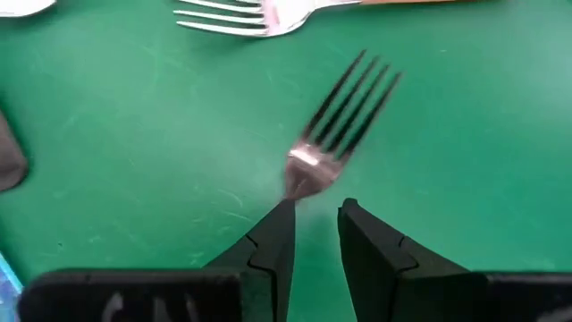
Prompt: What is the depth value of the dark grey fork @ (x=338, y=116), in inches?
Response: The dark grey fork @ (x=338, y=116) sits about 5.7 inches away.

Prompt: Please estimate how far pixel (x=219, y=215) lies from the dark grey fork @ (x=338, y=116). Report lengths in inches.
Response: Approximately 2.9 inches.

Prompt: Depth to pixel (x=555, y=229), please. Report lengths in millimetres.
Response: Roughly 144 millimetres from the viewpoint.

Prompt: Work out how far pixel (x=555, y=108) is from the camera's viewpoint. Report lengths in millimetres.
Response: It's roughly 159 millimetres from the lens.

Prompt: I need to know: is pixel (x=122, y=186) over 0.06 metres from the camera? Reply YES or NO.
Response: YES

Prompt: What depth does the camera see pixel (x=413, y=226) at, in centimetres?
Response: Around 13.6 centimetres.

